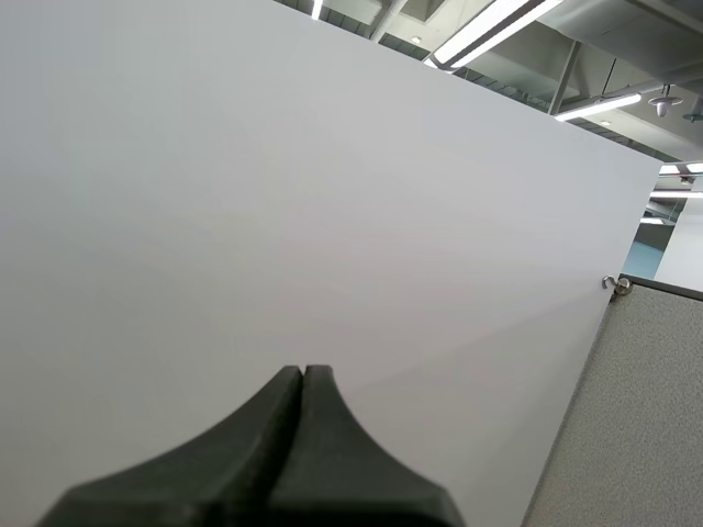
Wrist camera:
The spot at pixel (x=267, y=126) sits 41.6 cm from the camera.
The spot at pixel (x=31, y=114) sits 37.9 cm from the camera.
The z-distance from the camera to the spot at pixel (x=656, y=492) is 42.4 cm.
